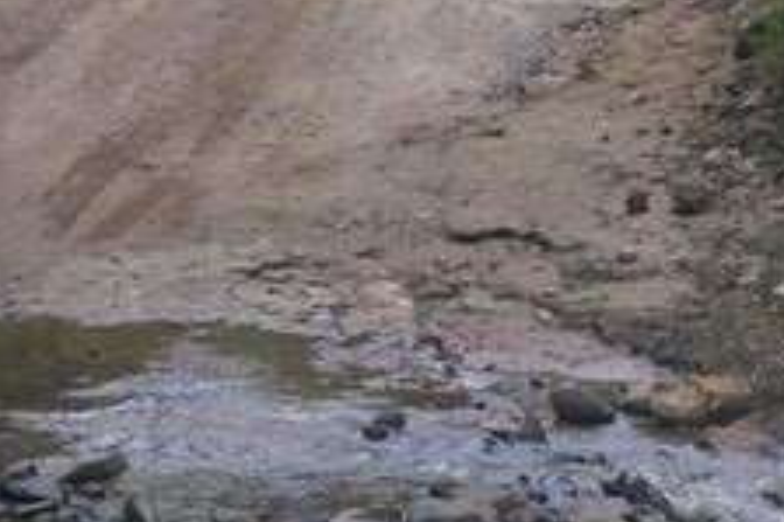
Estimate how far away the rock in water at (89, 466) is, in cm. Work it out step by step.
Endpoints: (59, 479), (128, 460)
True size ~ 23.0 cm
Apparent size = sqrt((128 - 59)**2 + (479 - 460)**2) = 72 px
Focal length ~ 2130 px
Distance = focal length * true size / apparent size = 2130 * 23.0 / 72 = 680.4 cm
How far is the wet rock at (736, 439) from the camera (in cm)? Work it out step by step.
Endpoints: (698, 435), (774, 439)
True size ~ 27.2 cm
Apparent size = sqrt((774 - 698)**2 + (439 - 435)**2) = 76 px
Distance = focal length * true size / apparent size = 2130 * 27.2 / 76 = 762.3 cm
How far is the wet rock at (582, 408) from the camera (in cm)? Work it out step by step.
Endpoints: (550, 407), (614, 407)
True size ~ 23.4 cm
Apparent size = 614 - 550 = 64 px
Distance = focal length * true size / apparent size = 2130 * 23.4 / 64 = 778.8 cm
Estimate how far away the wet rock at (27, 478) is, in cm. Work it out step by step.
Endpoints: (0, 486), (61, 486)
True size ~ 19.4 cm
Apparent size = 61 - 0 = 61 px
Distance = focal length * true size / apparent size = 2130 * 19.4 / 61 = 677.4 cm
